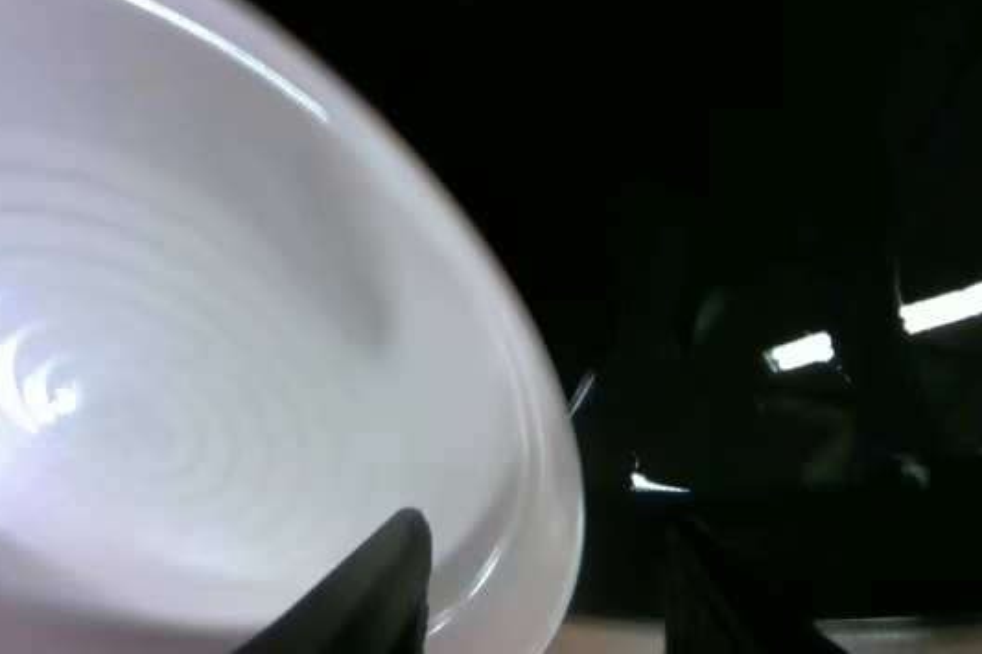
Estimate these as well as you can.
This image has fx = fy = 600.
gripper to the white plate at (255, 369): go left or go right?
Left, no doubt.
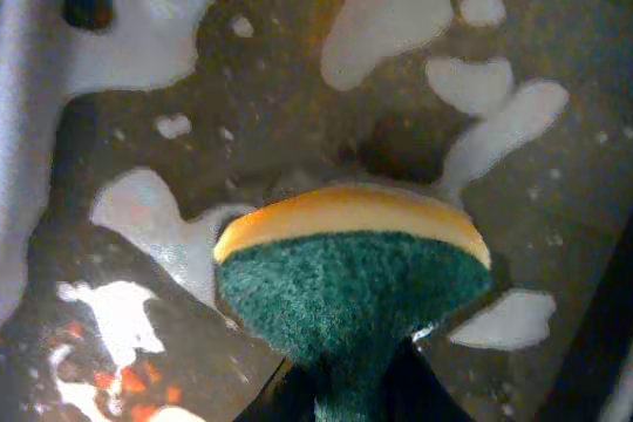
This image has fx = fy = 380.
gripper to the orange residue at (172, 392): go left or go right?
Left, no doubt.
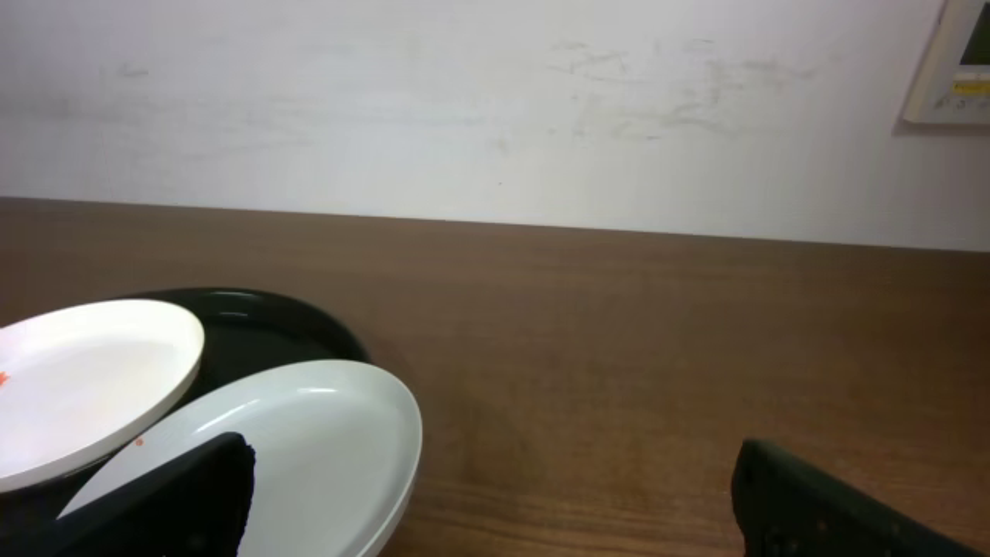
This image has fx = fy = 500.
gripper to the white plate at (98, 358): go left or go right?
Left, no doubt.
